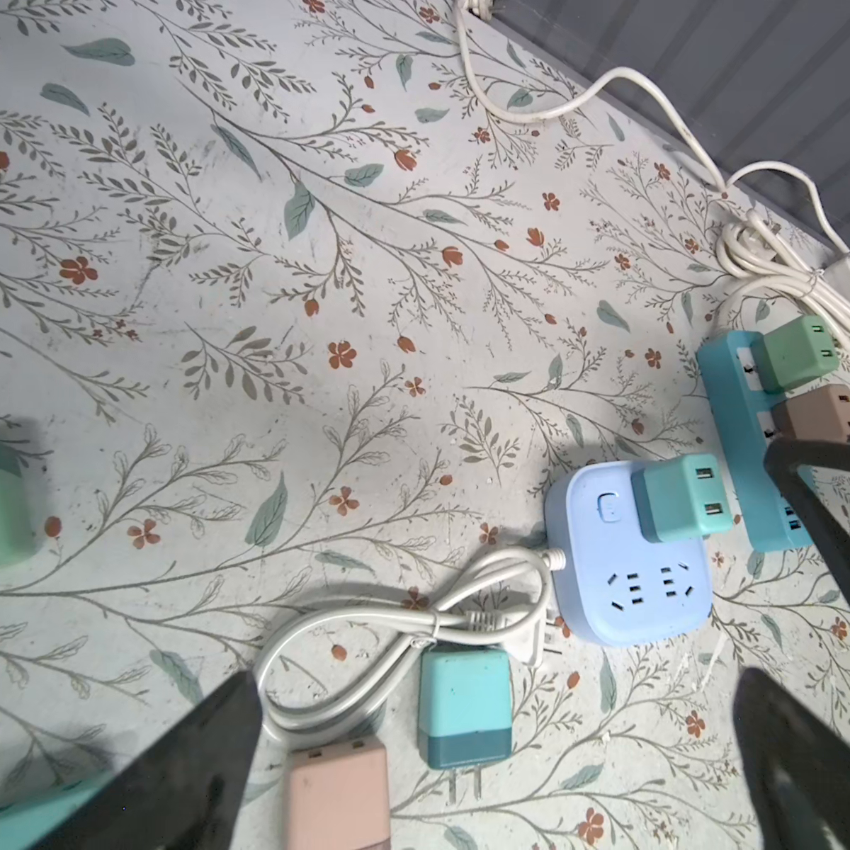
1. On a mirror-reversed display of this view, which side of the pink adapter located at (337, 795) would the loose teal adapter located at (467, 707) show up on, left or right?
left
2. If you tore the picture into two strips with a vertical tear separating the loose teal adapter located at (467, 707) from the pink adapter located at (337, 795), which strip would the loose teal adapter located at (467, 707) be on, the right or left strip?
right
